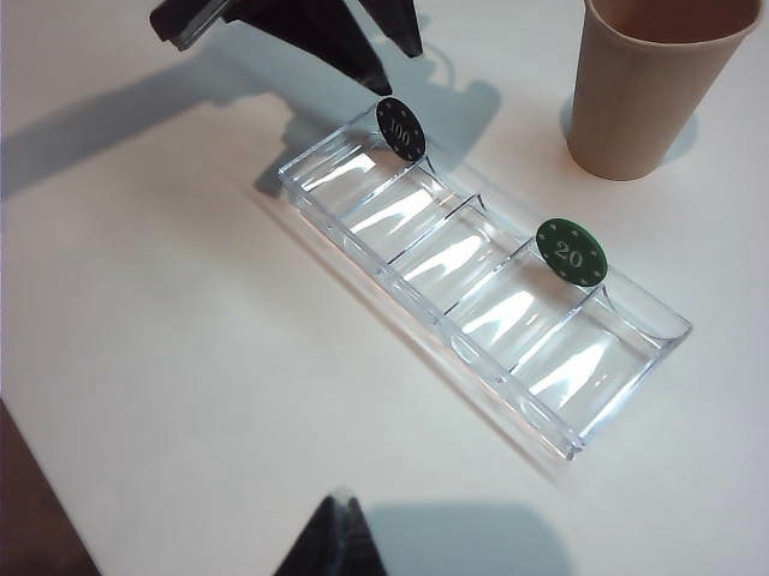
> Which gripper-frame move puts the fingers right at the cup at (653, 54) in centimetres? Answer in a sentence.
For the tool tip to get to the cup at (653, 54), move it 11.5 centimeters to the right, 4.4 centimeters up and 18.7 centimeters forward.
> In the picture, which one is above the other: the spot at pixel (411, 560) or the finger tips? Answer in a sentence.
The finger tips appear above the spot at pixel (411, 560) in the picture.
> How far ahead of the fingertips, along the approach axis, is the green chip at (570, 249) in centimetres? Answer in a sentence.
Projected onto the approach axis, the distance from the fingertips to the green chip at (570, 249) comes to 16.9 centimeters.
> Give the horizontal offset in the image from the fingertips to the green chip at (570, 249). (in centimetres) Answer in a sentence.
The arm's lateral step to align the jaws with the green chip at (570, 249) is 9.0 centimeters to the right.
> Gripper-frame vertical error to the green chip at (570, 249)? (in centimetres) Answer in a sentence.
The up/down move of the end effector in its own frame that lines it up with the green chip at (570, 249) is 3.8 centimeters down.
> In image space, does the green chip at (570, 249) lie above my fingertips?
Yes.
